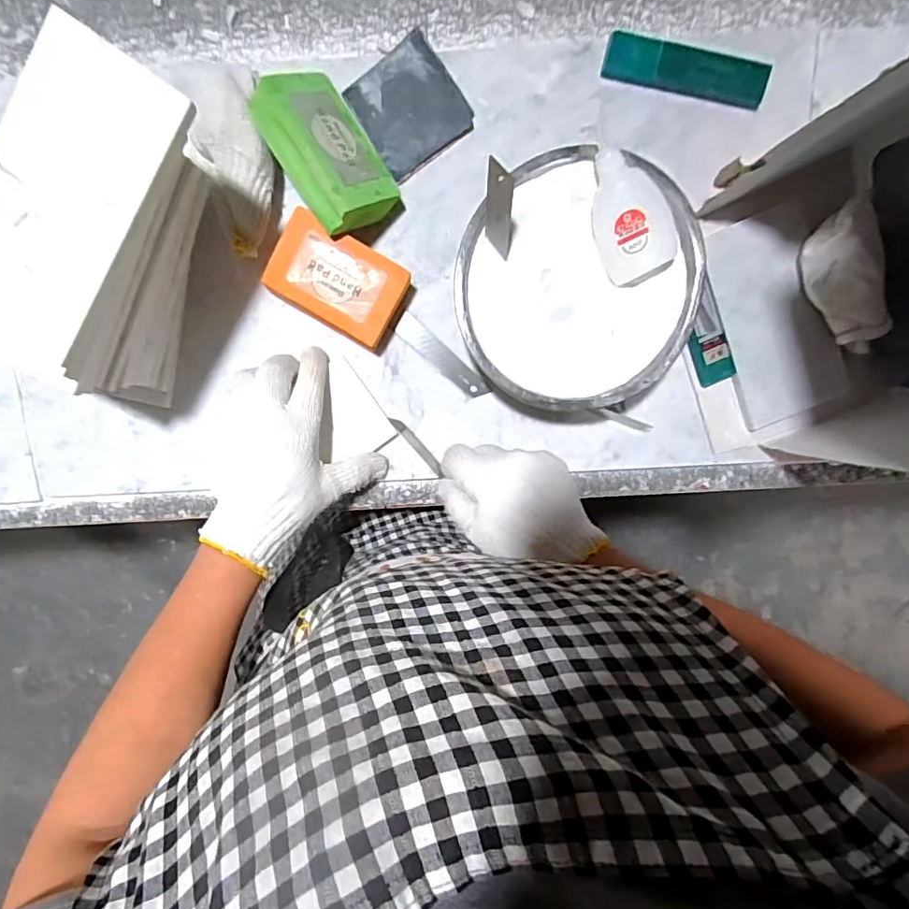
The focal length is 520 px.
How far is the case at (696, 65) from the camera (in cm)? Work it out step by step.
Opposite edges: (605, 53), (766, 87)
Actual span ≈ 11.7 cm
Apparent span = √((766 - 605)² + (87 - 53)²) = 165 px
Distance from the camera = focal length × actual span / apparent span = 520 × 11.7 / 165 = 36.9 cm
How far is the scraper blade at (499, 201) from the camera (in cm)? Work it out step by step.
Opposite edges: (500, 162), (497, 252)
Actual span ≈ 5.8 cm
Apparent span = √((500 - 497)² + (252 - 162)²) = 90 px
Distance from the camera = focal length × actual span / apparent span = 520 × 5.8 / 90 = 33.5 cm
